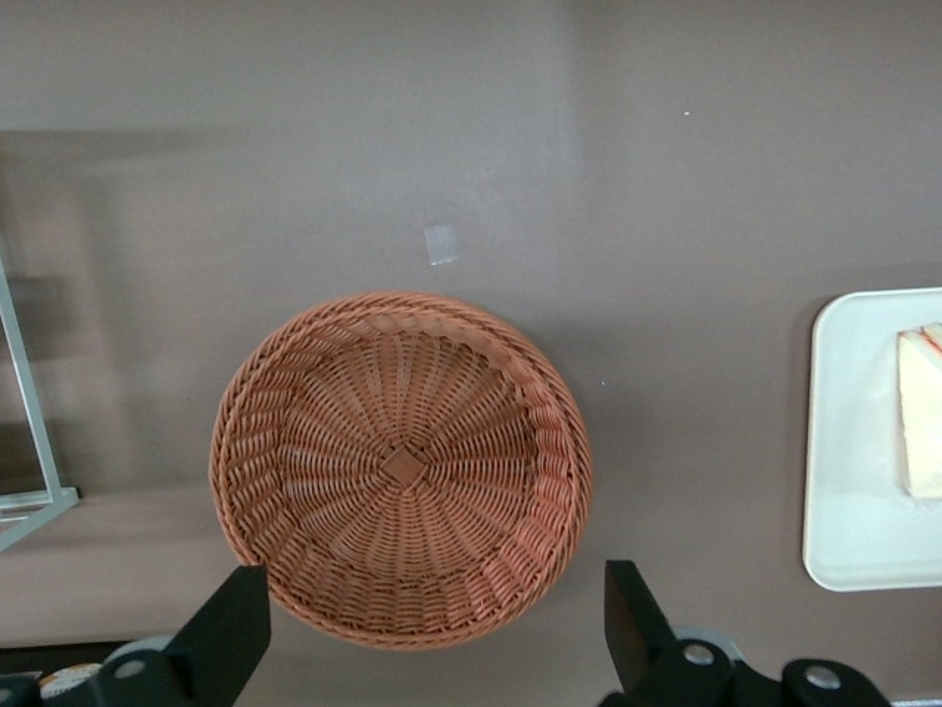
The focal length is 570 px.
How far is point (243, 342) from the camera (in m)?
0.480
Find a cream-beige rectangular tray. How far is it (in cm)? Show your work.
Location: (872, 536)
Opposite edges: (872, 292), (872, 588)
Size in the image = 588 − 292 = 296 px
Real size ≈ 26.6 cm
Distance = focal length × real size / size in the image = 570 × 26.6 / 296 = 51.2 cm
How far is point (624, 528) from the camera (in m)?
0.508
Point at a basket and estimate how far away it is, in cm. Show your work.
Location: (401, 470)
Opposite edges: (211, 471), (589, 471)
Size in the image = 589 − 211 = 378 px
Real size ≈ 29.2 cm
Distance = focal length × real size / size in the image = 570 × 29.2 / 378 = 44.0 cm
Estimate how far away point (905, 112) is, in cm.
44.4
